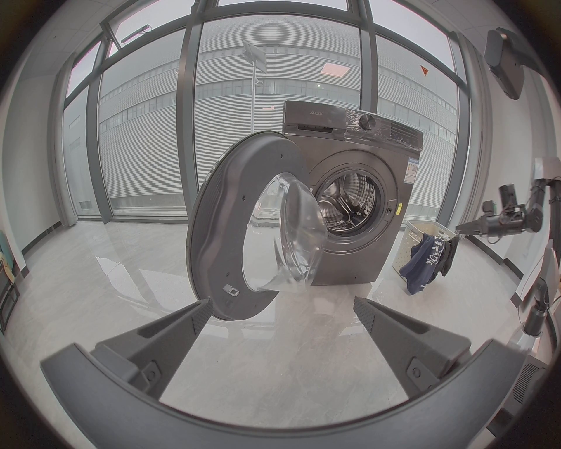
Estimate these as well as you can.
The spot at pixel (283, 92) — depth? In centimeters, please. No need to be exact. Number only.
97

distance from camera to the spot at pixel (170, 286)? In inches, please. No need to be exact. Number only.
28

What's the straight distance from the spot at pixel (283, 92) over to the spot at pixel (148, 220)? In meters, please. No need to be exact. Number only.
1.80

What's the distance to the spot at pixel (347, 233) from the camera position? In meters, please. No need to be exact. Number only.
0.68

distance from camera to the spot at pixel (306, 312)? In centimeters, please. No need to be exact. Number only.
65

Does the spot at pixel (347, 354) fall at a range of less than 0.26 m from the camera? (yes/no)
No.

